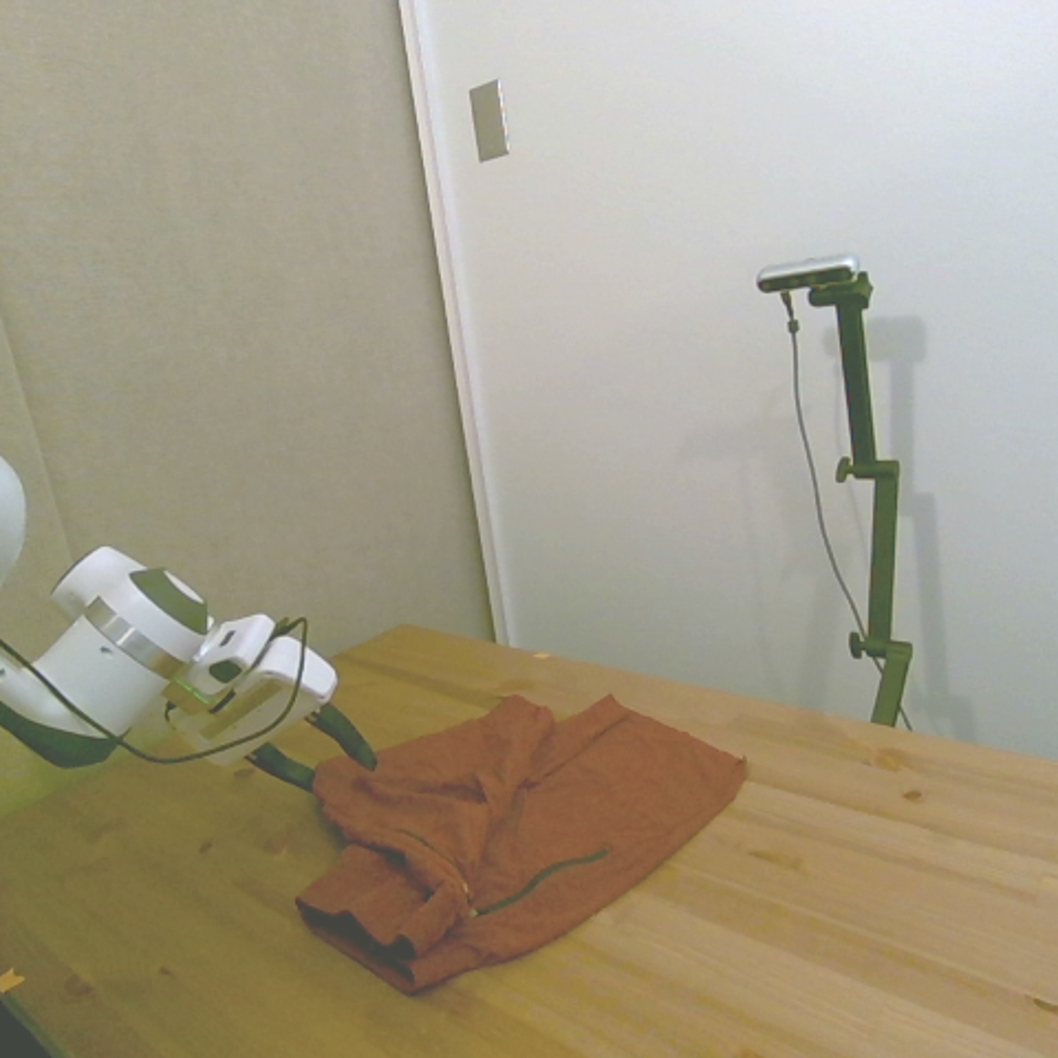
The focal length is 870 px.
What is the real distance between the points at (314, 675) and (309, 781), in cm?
17.2
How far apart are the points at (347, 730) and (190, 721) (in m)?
0.163
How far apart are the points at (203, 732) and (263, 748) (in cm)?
6.3
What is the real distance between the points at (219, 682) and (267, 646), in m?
0.055
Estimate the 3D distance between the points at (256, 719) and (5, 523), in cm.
37.4
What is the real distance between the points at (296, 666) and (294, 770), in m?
0.169
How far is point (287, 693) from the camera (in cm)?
85.4
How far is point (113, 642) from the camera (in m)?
0.725
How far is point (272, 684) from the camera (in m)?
0.855
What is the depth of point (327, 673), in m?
0.861
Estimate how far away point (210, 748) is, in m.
0.927
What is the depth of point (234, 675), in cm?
83.0
